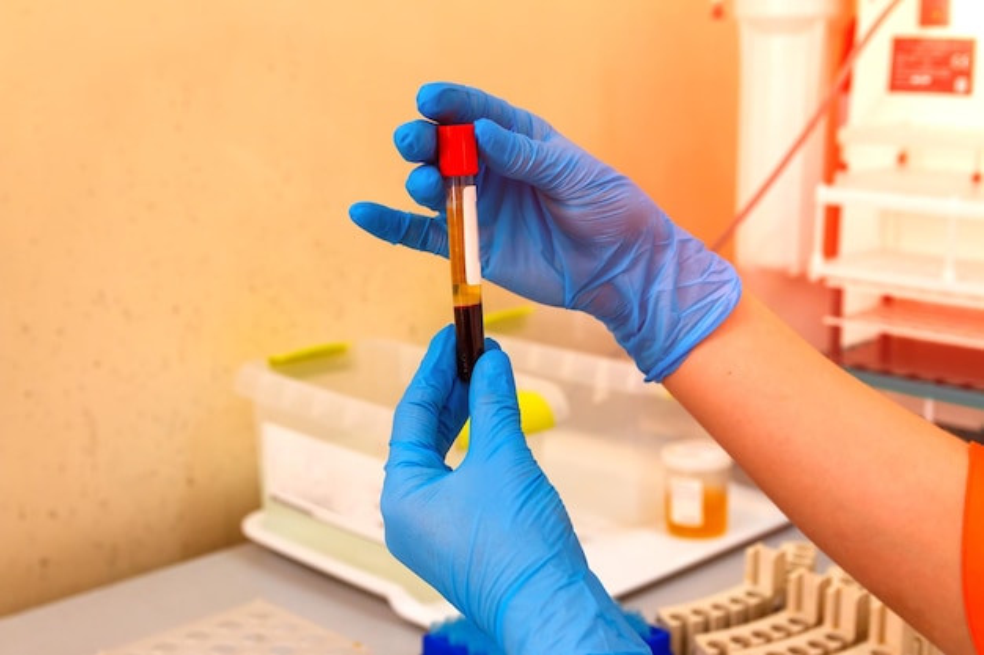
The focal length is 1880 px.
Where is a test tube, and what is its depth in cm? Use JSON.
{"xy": [462, 239], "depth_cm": 84.4}
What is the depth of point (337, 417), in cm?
108.8
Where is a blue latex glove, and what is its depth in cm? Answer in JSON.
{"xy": [565, 228], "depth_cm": 88.6}
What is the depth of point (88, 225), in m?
1.091
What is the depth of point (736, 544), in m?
1.141
